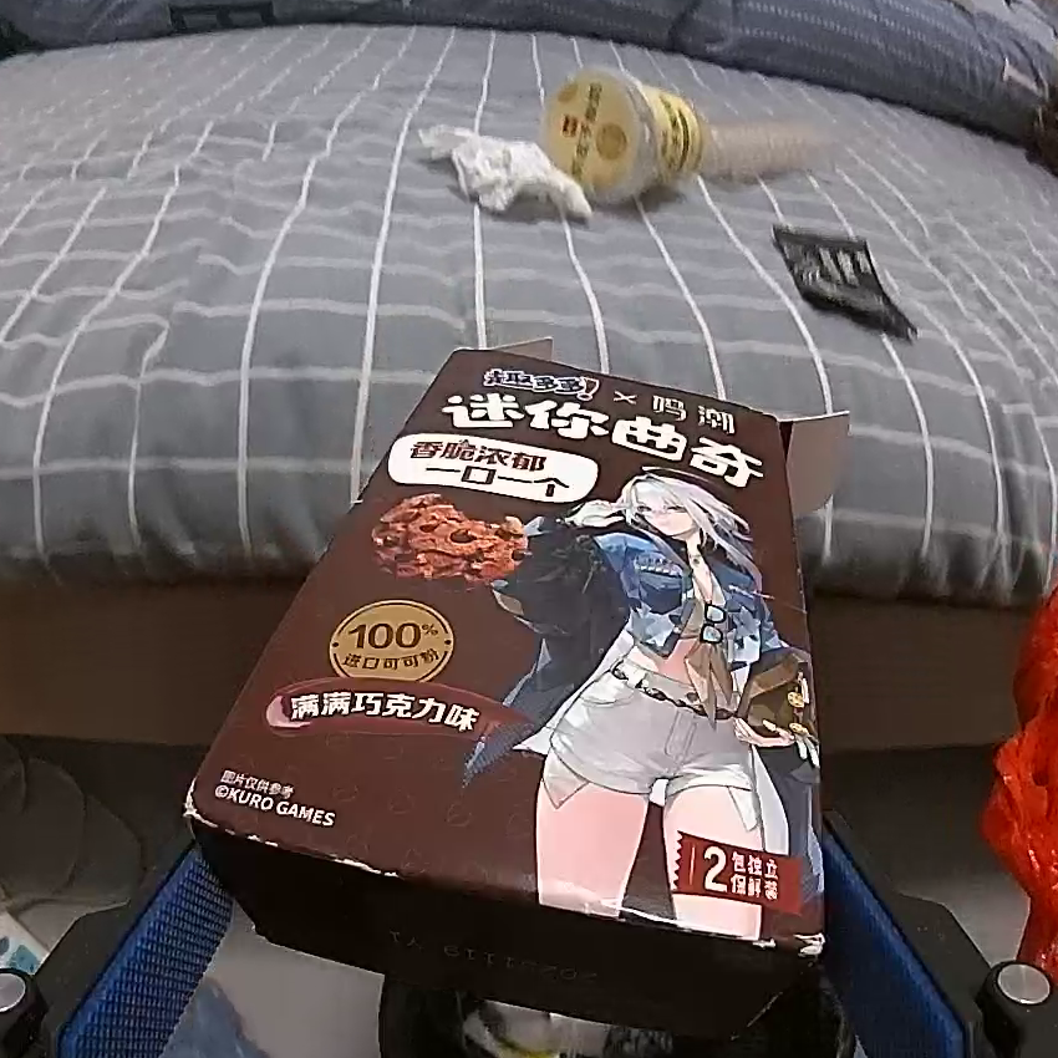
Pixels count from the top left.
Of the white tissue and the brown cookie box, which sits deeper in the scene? white tissue
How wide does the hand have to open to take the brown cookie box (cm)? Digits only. 8.8
